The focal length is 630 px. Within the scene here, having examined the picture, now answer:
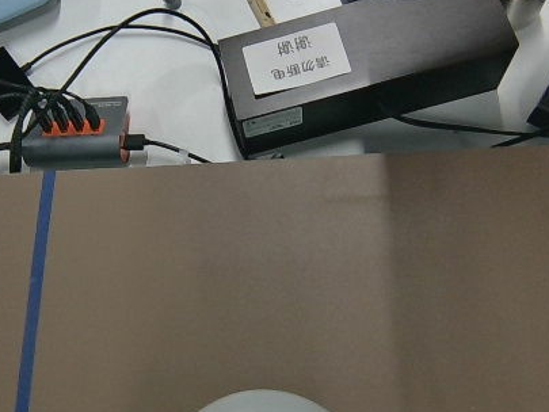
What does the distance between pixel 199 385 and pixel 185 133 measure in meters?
0.26

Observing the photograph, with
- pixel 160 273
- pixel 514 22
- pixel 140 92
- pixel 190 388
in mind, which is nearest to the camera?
pixel 190 388

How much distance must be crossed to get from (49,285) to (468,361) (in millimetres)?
286

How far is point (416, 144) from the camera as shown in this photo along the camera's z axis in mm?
561

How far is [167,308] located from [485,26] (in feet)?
1.09

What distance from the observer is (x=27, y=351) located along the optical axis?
0.42 meters

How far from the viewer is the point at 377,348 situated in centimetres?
40.4

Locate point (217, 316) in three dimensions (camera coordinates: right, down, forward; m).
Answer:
(-0.038, 0.075, 0.418)

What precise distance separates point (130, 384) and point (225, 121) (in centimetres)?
26.7

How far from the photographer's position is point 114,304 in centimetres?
42.6

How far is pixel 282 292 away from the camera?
420mm

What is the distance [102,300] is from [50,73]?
287mm

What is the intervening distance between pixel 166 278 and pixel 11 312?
11.4 cm

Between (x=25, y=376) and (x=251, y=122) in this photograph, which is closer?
(x=25, y=376)

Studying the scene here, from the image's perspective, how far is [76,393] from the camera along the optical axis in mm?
407

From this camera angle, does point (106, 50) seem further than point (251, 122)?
Yes

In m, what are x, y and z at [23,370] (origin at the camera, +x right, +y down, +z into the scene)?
(-0.172, 0.113, 0.415)

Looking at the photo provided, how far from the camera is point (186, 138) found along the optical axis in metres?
0.57

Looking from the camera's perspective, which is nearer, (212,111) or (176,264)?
(176,264)

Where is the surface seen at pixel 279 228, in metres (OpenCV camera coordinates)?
(0.004, 0.016, 0.435)

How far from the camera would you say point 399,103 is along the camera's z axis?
547 millimetres

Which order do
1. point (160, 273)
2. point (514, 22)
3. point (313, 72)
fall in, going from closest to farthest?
point (160, 273) → point (313, 72) → point (514, 22)

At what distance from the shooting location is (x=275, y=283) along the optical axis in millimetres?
423
